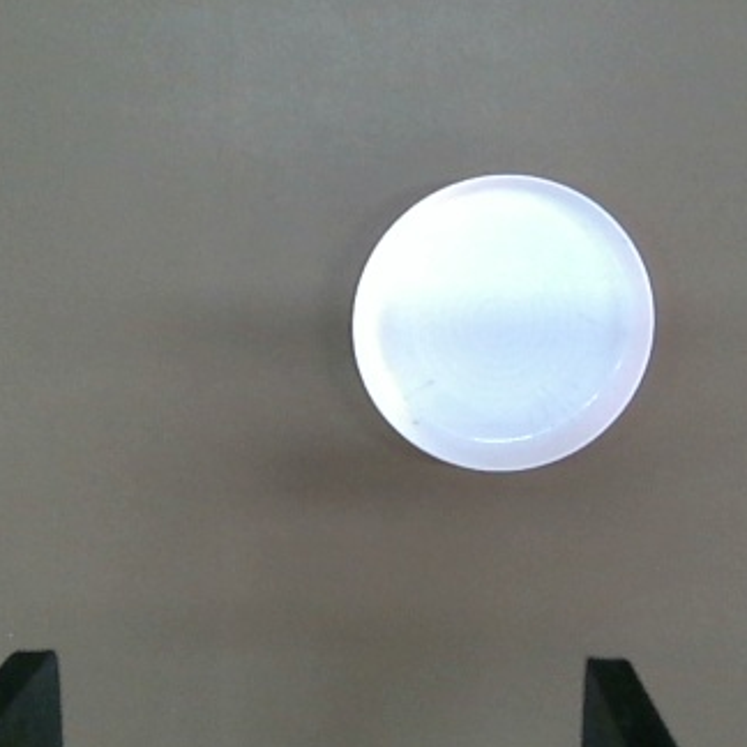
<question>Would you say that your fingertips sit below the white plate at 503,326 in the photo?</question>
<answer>Yes.</answer>
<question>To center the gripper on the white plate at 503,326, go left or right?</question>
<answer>Right.</answer>
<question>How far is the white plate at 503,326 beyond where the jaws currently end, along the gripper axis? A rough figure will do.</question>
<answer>16 in.</answer>
